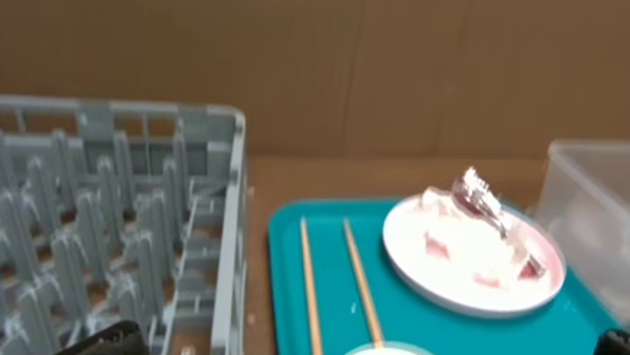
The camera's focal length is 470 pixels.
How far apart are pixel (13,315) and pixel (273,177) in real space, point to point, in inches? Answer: Just about 12.2 inches.
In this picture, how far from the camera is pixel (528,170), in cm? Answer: 68.4 centimetres, roughly.
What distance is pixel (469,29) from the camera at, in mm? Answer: 604 millimetres or so.
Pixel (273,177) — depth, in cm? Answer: Looks like 60.6 centimetres.
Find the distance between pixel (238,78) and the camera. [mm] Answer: Depth: 603 millimetres.
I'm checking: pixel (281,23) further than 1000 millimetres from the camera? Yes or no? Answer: No
